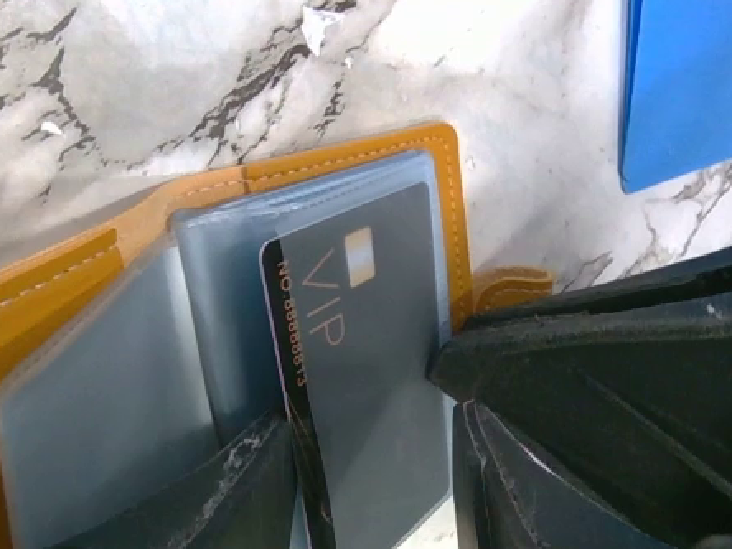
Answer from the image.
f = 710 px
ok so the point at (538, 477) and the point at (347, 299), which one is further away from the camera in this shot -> The point at (347, 299)
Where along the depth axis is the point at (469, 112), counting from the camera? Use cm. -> 18.1 centimeters
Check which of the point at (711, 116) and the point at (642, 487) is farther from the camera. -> The point at (711, 116)
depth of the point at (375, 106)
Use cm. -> 16.3 centimeters
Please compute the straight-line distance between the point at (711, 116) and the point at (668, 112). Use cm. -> 2.9 centimeters
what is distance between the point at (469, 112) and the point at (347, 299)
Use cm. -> 6.3 centimeters
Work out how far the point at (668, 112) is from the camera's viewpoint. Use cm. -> 23.3 centimeters
